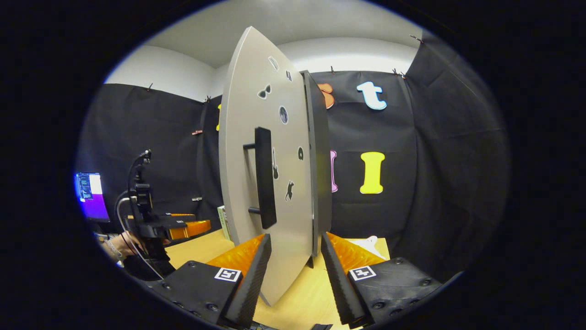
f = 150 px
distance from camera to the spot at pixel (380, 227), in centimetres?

roughly 88.0 cm

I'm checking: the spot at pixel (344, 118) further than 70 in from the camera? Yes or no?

no

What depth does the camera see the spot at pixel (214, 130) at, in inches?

roughly 41.7 in

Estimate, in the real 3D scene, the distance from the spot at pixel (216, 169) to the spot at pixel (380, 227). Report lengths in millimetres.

roughly 1359 mm

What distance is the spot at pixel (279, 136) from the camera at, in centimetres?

roughly 28.4 cm

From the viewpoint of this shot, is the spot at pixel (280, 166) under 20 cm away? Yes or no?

no

